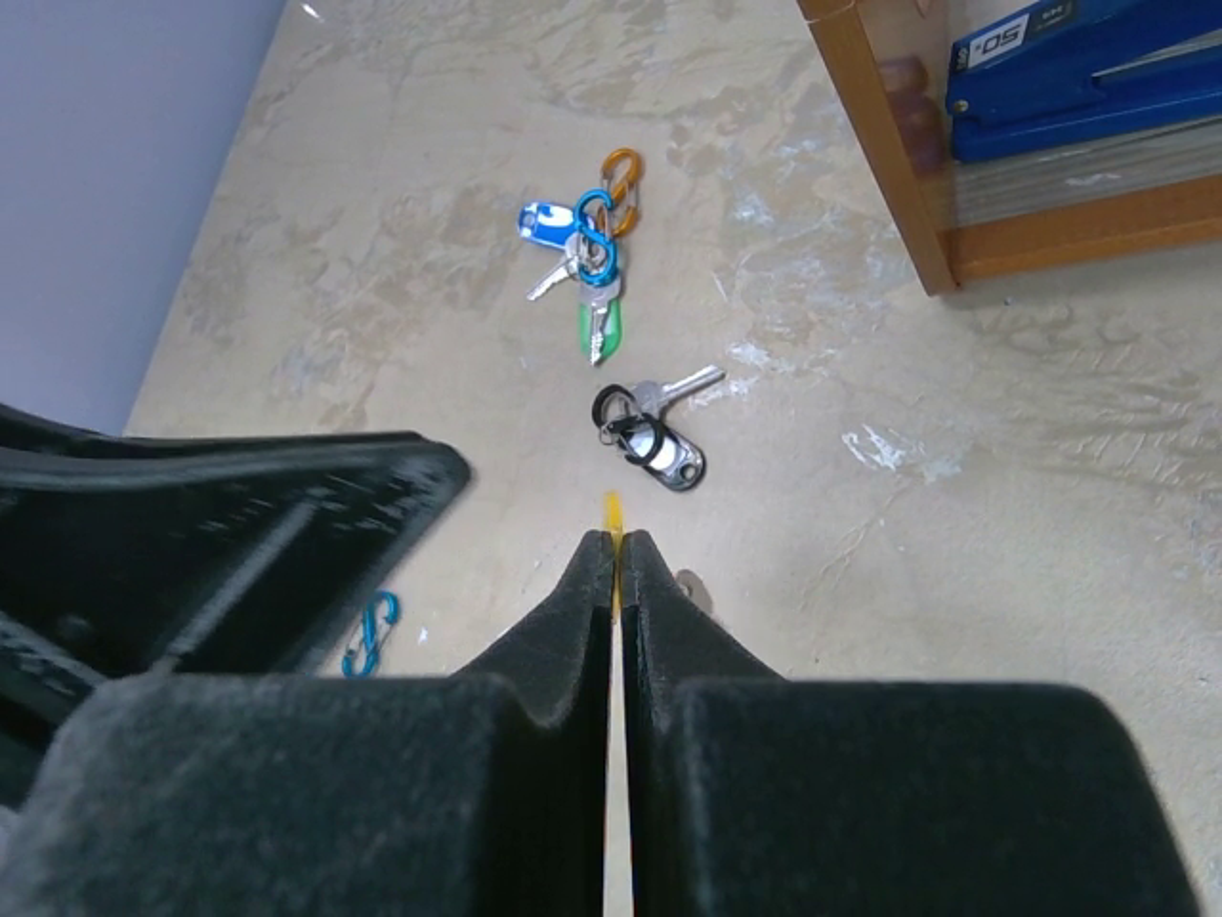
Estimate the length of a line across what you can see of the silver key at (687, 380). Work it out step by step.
True span ~ 4.0 cm
Opposite edges: (638, 405), (715, 367)
Span in the image = sqrt((715 - 638)**2 + (405 - 367)**2) = 86 px
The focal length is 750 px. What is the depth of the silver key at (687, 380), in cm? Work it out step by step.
Depth = focal length * true span / span in the image = 750 * 4.0 / 86 = 34.9 cm
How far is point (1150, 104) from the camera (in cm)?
24.8
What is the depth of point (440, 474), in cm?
17.2
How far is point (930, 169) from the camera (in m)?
0.239
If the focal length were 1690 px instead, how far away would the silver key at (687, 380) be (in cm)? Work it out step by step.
Depth = focal length * true span / span in the image = 1690 * 4.0 / 86 = 78.6 cm
